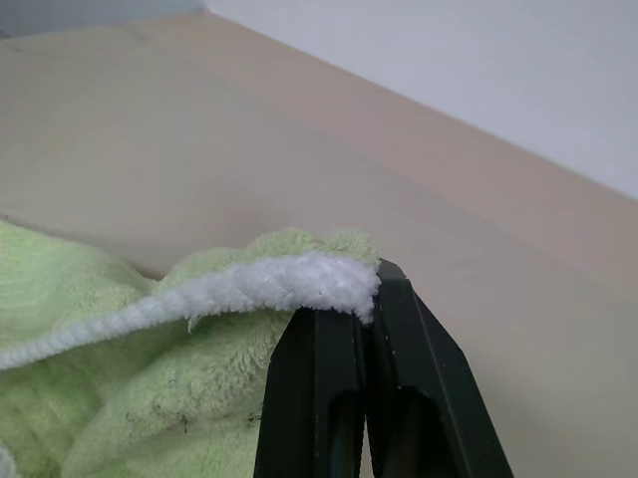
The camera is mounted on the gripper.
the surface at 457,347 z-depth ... 6.6 centimeters
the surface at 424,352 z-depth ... 6.4 centimeters
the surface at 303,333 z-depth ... 6.6 centimeters
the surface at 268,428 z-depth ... 5.8 centimeters
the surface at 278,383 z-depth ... 6.1 centimeters
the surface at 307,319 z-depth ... 6.8 centimeters
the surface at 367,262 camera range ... 7.6 centimeters
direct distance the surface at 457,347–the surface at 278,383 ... 3.0 centimeters
